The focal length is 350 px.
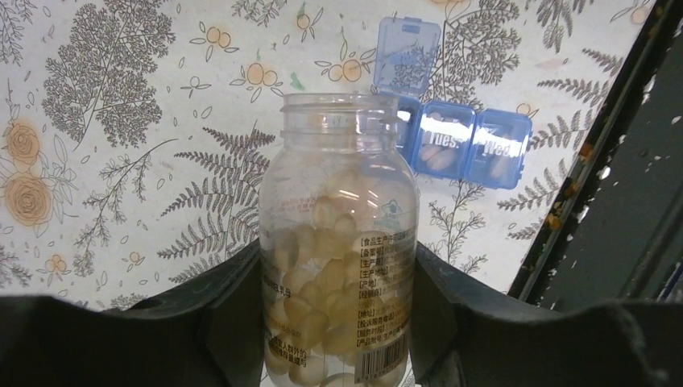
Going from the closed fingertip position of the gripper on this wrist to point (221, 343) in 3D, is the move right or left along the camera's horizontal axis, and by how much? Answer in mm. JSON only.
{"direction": "left", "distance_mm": 25}

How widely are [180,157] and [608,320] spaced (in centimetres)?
24.3

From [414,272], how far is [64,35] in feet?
0.91

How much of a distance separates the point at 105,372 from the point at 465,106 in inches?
7.38

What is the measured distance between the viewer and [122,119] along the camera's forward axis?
0.768 ft

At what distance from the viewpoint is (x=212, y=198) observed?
233 mm

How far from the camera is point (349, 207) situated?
0.292 ft

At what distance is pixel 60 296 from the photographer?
0.26 meters

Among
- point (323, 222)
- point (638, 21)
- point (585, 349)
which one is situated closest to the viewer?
point (585, 349)

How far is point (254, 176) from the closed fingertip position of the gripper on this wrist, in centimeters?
10.0

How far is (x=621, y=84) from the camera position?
19.0 cm

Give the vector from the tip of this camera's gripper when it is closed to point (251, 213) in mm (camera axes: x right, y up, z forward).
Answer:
(-59, 8, 81)

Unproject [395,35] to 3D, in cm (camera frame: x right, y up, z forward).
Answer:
(2.9, 8.9, 19.0)

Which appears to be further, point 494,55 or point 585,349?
point 494,55

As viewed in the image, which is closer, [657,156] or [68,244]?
[657,156]

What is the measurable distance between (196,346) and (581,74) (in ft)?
0.74

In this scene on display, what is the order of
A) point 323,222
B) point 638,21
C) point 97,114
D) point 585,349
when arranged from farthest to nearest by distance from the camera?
point 97,114 → point 638,21 → point 323,222 → point 585,349

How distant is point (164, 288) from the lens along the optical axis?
0.25 m

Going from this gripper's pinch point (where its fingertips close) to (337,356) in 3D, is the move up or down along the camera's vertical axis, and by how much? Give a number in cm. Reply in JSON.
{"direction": "down", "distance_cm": 2.6}

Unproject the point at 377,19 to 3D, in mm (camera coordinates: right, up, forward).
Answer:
(20, 104, 203)

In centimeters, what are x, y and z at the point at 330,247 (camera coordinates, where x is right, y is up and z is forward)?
(-0.3, -1.3, 9.1)

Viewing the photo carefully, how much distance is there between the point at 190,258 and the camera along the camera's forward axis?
24.1 cm

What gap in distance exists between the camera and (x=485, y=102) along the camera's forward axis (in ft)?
0.66

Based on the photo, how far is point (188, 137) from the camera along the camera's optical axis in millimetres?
229

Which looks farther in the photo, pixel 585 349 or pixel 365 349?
pixel 365 349

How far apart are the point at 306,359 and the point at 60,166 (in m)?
0.25

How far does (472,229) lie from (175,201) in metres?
0.20
